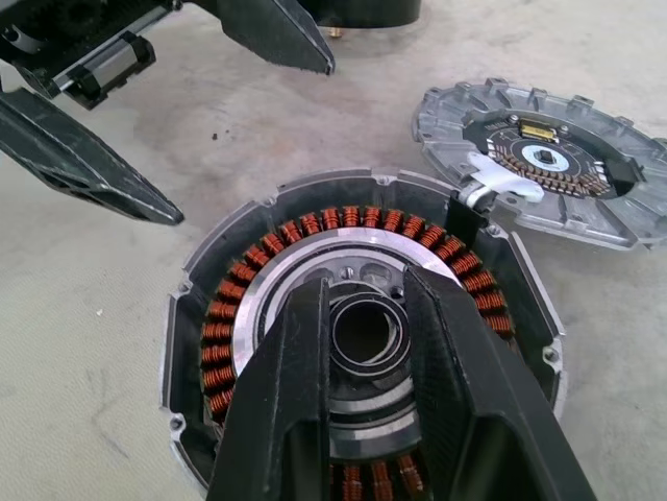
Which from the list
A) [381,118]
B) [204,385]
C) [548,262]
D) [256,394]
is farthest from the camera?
[381,118]

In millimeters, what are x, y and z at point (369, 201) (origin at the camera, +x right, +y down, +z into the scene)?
(12, -15, 123)

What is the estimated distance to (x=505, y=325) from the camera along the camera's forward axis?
0.318 ft

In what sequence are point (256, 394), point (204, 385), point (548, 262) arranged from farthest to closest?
point (548, 262), point (204, 385), point (256, 394)

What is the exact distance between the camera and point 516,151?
0.464 feet

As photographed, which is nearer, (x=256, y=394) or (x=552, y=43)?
(x=256, y=394)

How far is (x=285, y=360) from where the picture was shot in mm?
67

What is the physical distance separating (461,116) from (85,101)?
136 millimetres

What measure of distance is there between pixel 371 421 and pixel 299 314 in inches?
1.11

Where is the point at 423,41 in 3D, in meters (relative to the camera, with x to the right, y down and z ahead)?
(0.049, -0.107, 0.208)

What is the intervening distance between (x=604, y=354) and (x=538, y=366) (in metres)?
0.036

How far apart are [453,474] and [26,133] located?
124 mm

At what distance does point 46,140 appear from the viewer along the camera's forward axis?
0.105 meters

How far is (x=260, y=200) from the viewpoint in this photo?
0.387 ft

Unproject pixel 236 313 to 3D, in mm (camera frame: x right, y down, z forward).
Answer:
(-24, 16, 106)

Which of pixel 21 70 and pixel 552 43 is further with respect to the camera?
pixel 552 43

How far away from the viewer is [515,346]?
0.099 meters

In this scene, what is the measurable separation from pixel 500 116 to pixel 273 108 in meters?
0.098

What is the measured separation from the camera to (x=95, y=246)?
0.151 meters

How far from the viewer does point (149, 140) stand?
0.185 m

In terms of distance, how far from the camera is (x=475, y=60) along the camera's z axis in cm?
19.5
